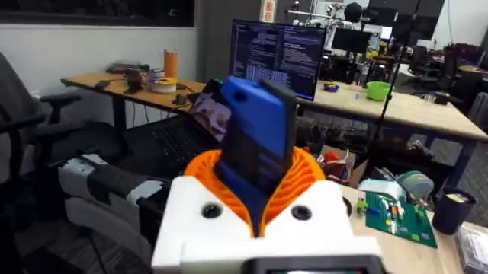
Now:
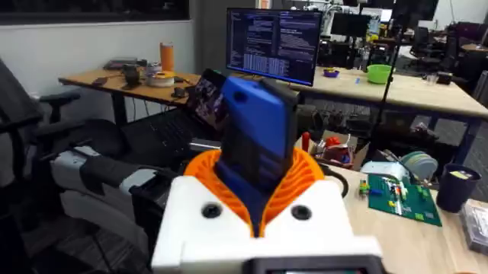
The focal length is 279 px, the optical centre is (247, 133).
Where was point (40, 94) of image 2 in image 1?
[41, 94]
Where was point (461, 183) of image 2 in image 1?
[457, 205]
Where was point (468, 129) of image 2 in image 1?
[463, 149]
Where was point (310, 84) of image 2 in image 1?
[311, 99]
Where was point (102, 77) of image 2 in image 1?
[104, 80]
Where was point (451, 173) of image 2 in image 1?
[448, 195]
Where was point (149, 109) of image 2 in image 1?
[149, 116]
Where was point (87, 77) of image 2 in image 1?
[89, 79]
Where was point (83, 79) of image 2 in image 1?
[85, 81]
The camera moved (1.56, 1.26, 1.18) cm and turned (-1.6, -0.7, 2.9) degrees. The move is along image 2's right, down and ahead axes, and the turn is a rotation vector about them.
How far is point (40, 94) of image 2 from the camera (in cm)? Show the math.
Match in image 1: (41, 94)
Lens distortion: small
With the camera's turn undone = (41, 94) rotated by (1.6, 0.7, -2.9) degrees = (44, 97)
Parallax in x = 44 − 40 = 4 px, too small to triangulate
Depth ≈ 186.2 cm
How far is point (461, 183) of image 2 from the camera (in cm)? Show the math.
Match in image 1: (457, 205)
Lens distortion: small
With the camera's turn undone = (457, 205) rotated by (1.6, 0.7, -2.9) degrees = (464, 187)
Parallax in y = 187 − 183 = 4 px, too small to triangulate
Depth ≈ 62.6 cm
